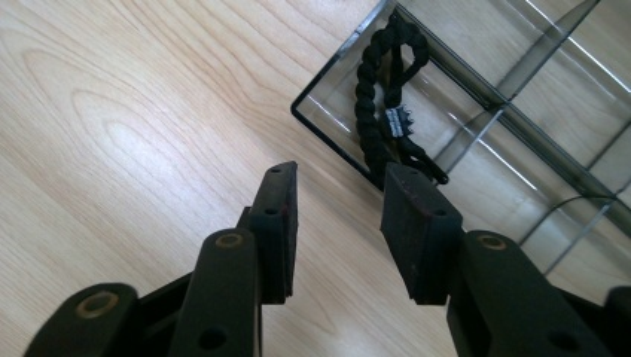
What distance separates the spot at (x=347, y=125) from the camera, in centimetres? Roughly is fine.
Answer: 15 centimetres
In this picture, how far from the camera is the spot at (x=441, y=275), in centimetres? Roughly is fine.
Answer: 8 centimetres
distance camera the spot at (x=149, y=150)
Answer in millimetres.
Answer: 156 millimetres
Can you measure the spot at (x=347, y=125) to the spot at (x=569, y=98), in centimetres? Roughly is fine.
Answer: 11 centimetres
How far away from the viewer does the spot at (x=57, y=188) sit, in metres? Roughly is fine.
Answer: 0.16 metres
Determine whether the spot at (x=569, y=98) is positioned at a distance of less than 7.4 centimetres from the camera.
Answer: Nope
